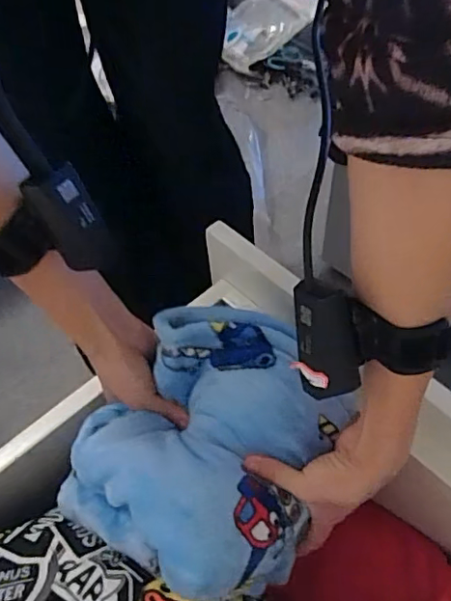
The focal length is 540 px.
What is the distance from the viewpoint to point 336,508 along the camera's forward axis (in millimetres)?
413

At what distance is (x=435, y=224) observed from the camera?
0.852ft

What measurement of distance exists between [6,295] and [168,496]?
714 mm

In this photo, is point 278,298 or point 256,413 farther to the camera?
point 278,298

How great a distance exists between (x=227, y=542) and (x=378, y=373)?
0.153 meters

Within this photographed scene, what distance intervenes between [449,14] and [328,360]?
0.612 feet

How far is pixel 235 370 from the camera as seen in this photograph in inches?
17.04

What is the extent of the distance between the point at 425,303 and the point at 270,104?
110.9 cm

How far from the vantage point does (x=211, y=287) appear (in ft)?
1.867

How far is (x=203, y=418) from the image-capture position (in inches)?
17.11

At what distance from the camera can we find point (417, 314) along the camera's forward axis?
11.53 inches

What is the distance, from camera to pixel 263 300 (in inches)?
22.47

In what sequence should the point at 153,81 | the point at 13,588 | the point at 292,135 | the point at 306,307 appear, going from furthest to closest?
the point at 292,135 → the point at 153,81 → the point at 13,588 → the point at 306,307

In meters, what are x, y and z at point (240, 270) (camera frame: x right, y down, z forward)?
(0.018, -0.030, 0.575)

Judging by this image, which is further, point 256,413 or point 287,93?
point 287,93

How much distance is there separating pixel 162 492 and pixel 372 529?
0.292m

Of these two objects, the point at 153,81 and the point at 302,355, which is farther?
the point at 153,81

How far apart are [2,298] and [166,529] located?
0.719 meters

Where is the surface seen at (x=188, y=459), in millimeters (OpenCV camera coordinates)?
(-26, 117, 396)

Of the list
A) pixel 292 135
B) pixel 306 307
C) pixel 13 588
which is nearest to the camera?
pixel 306 307

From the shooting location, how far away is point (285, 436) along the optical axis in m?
0.411

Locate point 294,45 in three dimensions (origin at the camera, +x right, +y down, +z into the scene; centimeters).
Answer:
(16.7, -60.0, 129.6)

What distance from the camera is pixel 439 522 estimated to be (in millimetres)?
498
